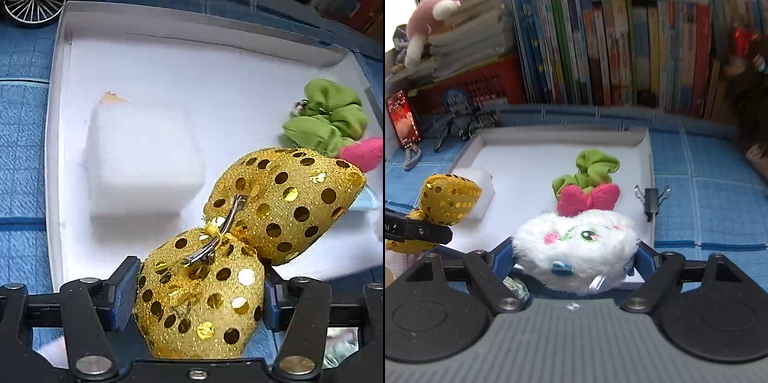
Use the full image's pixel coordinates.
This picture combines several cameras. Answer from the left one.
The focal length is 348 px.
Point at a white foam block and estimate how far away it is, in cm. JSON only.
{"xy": [144, 162], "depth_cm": 18.6}
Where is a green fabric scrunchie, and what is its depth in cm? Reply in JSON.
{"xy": [330, 116], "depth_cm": 27.2}
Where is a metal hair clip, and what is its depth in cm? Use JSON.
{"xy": [229, 219], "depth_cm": 13.4}
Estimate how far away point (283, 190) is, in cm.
12.7
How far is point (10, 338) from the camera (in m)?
0.063
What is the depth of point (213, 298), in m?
0.112
